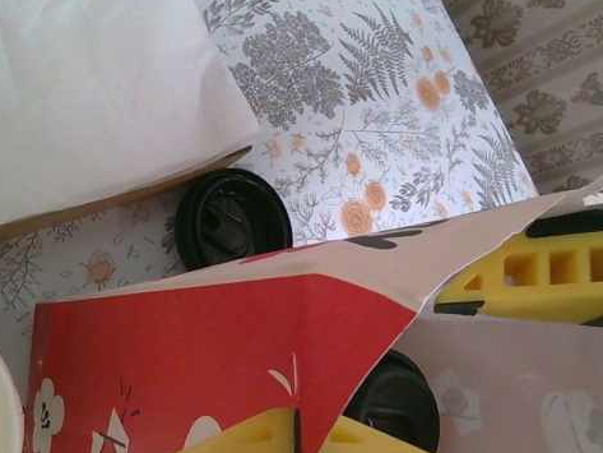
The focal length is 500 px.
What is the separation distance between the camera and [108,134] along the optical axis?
0.955 feet

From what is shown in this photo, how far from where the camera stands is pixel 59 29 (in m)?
0.291

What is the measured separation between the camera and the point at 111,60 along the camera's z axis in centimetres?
30.4

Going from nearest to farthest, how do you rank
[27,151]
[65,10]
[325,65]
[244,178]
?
1. [27,151]
2. [65,10]
3. [244,178]
4. [325,65]

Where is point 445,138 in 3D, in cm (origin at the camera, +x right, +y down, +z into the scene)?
(17.0, -10.3, 59.6)

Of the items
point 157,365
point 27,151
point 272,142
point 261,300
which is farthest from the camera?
point 272,142

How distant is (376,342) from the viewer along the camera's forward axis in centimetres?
7.6

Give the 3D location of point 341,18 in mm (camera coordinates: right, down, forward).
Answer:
(41, -214, 525)

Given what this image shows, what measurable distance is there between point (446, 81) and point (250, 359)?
0.598 m

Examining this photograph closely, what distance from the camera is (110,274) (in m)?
0.316

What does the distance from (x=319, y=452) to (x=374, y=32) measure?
1.804 feet

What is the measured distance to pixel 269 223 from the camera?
38.0cm

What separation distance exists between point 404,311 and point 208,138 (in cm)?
27.1

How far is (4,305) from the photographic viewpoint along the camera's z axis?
27.5 cm

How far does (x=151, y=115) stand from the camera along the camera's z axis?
1.017ft

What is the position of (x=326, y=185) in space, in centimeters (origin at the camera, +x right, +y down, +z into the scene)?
(2.3, -3.7, 45.6)

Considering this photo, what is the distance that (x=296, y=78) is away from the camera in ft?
1.522

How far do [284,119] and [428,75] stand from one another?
0.247m

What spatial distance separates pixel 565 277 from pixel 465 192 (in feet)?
1.534

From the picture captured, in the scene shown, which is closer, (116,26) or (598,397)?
(598,397)

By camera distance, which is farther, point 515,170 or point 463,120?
point 515,170

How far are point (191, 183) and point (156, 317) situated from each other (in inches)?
8.64

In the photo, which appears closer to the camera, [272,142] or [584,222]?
[584,222]
